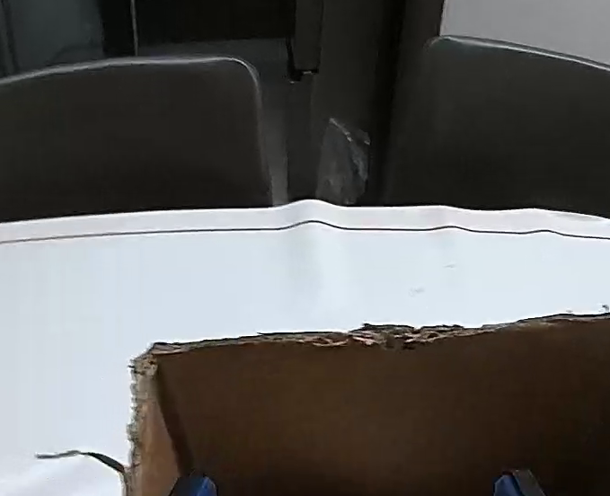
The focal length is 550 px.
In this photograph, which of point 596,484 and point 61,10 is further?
point 61,10

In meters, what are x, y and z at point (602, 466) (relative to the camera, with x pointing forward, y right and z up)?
(0.256, 0.165, -0.117)

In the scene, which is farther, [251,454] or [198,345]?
[251,454]

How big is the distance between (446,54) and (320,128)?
3.285ft

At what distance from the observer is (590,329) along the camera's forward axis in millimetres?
191

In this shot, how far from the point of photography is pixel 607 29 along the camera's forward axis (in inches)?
46.78

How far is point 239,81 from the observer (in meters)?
0.53

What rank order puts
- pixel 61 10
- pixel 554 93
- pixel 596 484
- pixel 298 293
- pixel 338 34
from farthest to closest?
pixel 338 34, pixel 61 10, pixel 554 93, pixel 298 293, pixel 596 484

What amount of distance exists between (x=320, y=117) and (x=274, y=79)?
3.458ft

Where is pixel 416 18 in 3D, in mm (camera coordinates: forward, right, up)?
(1205, 246, 548)

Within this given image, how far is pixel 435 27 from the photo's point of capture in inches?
47.49

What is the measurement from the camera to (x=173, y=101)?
53.5cm

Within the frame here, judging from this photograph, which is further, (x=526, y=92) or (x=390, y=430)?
(x=526, y=92)

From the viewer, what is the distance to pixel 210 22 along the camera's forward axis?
9.759 ft

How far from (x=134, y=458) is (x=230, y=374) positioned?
0.05 meters

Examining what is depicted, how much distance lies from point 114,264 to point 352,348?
1.055 ft

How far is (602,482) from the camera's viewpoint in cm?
26.0

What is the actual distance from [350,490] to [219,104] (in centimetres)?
40.4

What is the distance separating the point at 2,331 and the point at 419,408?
33.9cm

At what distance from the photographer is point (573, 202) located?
673 millimetres

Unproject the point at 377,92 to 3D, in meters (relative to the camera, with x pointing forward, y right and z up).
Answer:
(1.540, 0.200, 0.453)

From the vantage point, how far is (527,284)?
1.443 feet

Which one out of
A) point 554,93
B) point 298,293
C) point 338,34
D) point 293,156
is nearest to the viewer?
point 298,293
